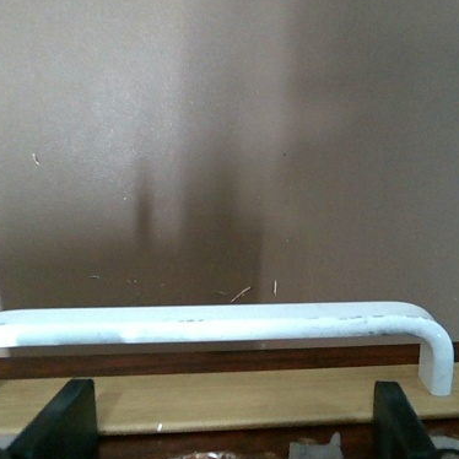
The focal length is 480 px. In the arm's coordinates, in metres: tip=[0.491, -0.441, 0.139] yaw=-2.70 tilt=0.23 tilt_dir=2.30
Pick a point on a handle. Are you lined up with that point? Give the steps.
Handle: at (199, 327)
Going straight down, the gripper lands at: (233, 332)
Offset right in the picture ~ -0.010 m
Offset up in the picture ~ 0.026 m
Picture right, in the arm's axes = (cos(yaw), sin(yaw)) = (cos(-2.70), sin(-2.70)) = (-0.904, -0.427)
Picture up, in the arm's axes = (-sin(yaw), cos(yaw)) = (0.427, -0.904)
Move = offset right * picture right + offset up * picture up = -0.010 * (-0.904, -0.427) + 0.026 * (0.427, -0.904) = (0.020, -0.019) m
Target = tip + move = (0.491, -0.441) + (0.020, -0.019) = (0.511, -0.460) m
Distance to move = sqrt(0.020**2 + (-0.019)**2) = 0.028 m
Lined up (within 0.02 m)? 0.028 >= 0.02, so no
